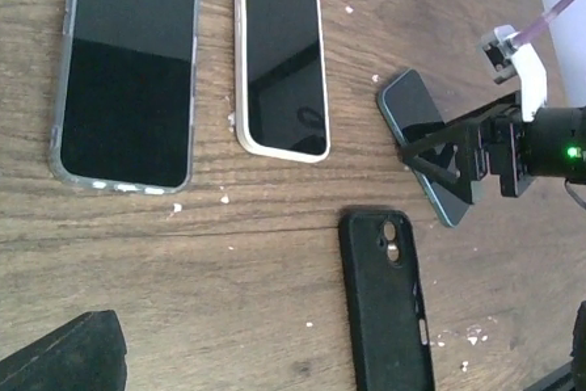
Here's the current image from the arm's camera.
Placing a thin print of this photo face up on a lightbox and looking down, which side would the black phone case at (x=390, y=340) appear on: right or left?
right
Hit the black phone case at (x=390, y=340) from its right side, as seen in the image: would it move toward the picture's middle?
yes
